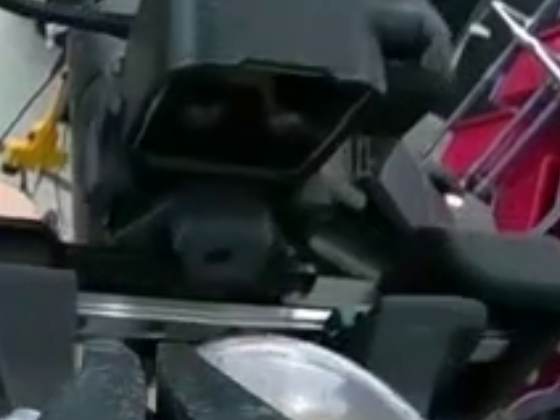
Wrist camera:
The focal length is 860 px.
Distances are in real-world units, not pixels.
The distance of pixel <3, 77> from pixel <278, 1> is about 124.3 in.
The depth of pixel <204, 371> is 3.7 in.
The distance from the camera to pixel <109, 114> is 8.8 in.
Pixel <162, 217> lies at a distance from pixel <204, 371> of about 4.5 in.
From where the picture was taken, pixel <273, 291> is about 8.6 in away.
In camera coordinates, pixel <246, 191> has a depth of 8.5 in.
